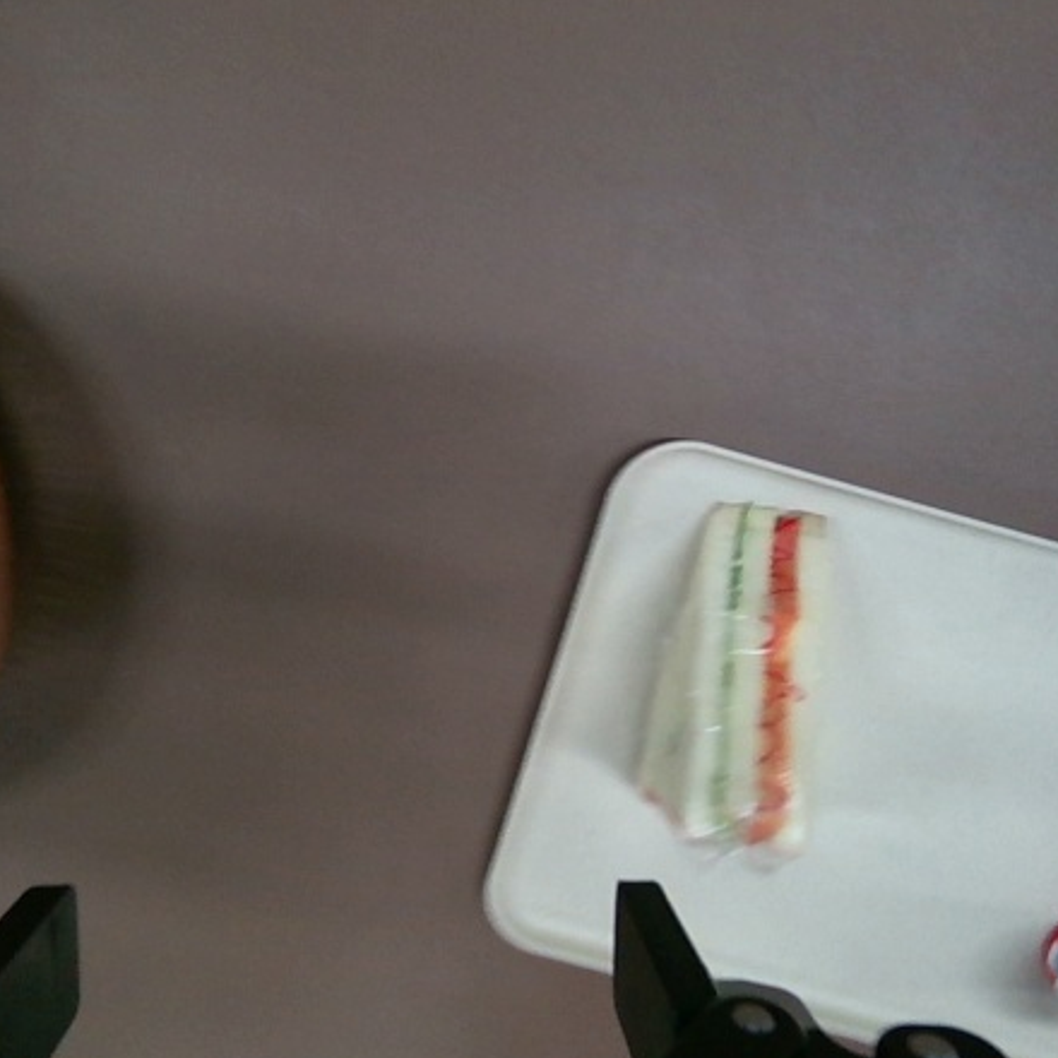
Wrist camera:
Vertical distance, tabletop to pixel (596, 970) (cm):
0.0
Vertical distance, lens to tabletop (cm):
40.5
